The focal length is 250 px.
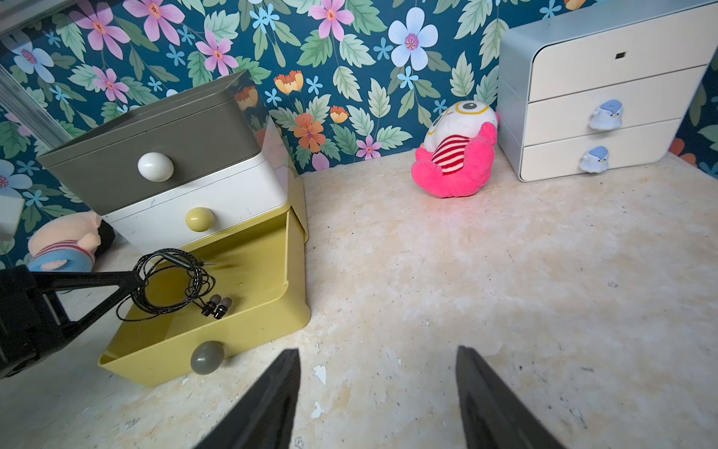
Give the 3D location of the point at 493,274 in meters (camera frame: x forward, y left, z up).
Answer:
(0.274, -0.134, -0.056)

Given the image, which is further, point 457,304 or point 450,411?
point 457,304

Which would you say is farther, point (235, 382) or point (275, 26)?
point (275, 26)

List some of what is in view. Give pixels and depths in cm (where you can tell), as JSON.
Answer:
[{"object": "open yellow drawer", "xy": [268, 323], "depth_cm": 26.9}, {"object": "black earphone coil", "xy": [170, 284]}]

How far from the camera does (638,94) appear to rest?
0.942 ft

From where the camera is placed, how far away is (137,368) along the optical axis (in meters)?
0.261

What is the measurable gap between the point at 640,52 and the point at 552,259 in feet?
0.734

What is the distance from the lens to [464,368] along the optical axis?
87mm

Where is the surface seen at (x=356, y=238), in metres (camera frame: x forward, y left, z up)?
(0.373, 0.020, -0.027)

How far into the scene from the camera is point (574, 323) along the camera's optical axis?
22.0 centimetres

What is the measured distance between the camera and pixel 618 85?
0.931 feet

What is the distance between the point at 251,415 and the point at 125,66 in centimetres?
69.3

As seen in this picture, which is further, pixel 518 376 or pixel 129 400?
pixel 129 400

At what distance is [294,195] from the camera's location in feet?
1.337

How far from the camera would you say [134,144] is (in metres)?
0.263

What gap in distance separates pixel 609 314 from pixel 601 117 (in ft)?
0.707

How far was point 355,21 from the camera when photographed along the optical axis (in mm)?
441

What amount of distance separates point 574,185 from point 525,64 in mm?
163
